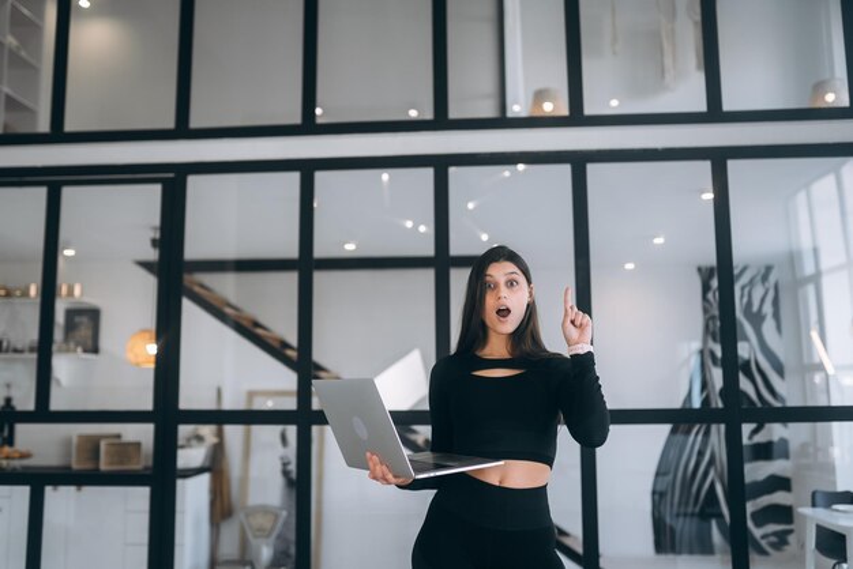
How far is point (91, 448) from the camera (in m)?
3.31
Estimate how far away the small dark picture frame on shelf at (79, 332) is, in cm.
337.9
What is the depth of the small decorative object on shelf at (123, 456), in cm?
328.3
